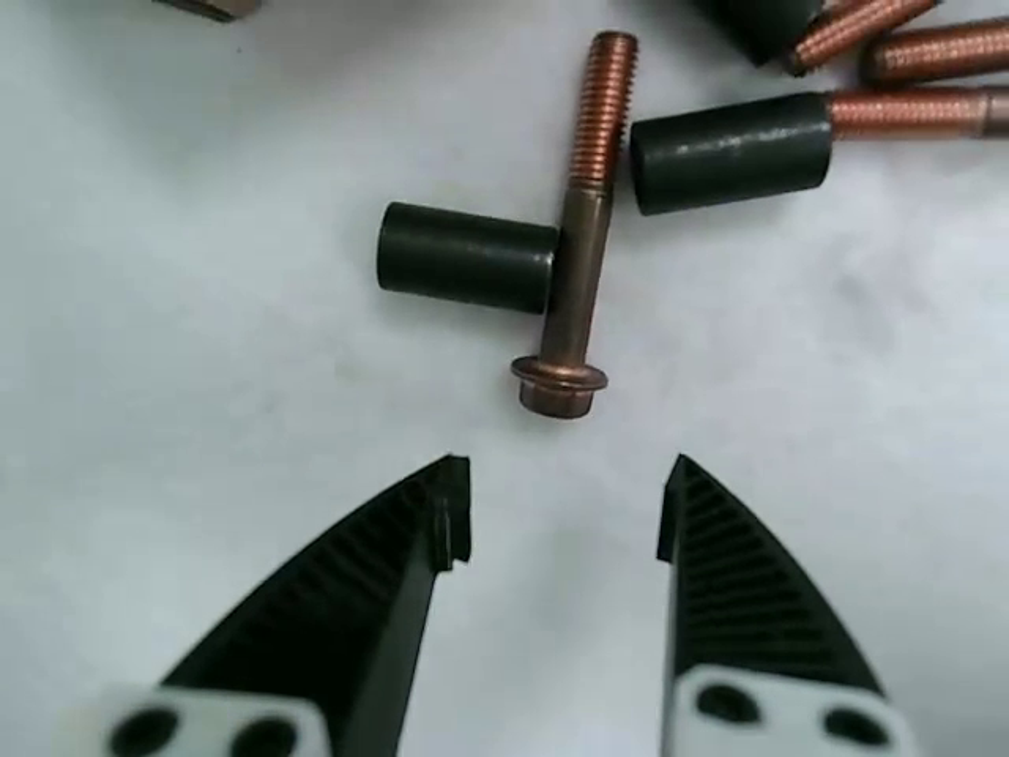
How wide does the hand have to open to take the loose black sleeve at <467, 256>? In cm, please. Best guess: 1.8 centimetres.
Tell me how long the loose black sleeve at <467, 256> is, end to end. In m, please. close to 0.034 metres
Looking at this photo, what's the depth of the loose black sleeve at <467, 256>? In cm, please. Looks like 14.0 centimetres.
